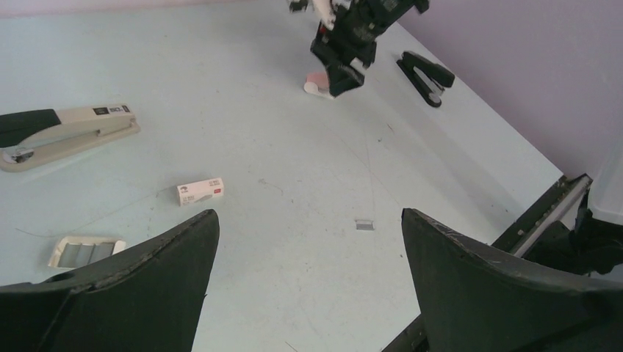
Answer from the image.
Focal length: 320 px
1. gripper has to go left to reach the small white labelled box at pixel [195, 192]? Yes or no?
yes
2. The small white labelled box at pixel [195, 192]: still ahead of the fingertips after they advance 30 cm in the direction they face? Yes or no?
no
